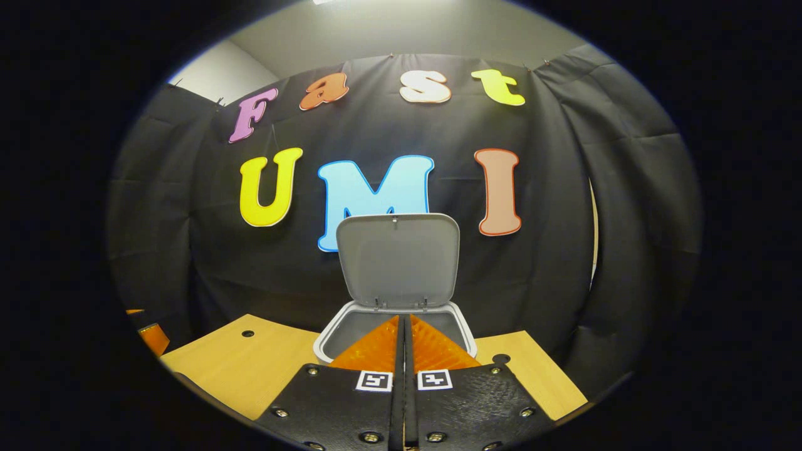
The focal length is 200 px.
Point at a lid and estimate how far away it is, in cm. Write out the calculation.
Location: (396, 248)
Endpoints: (341, 263), (457, 259)
Size in pixels = √((457 − 341)² + (263 − 259)²) = 116 px
Real size ≈ 19.8 cm
Distance = focal length × real size / size in pixels = 200 × 19.8 / 116 = 34.1 cm
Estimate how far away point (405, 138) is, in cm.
54.4
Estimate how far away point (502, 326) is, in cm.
56.4
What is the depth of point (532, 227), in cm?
54.7
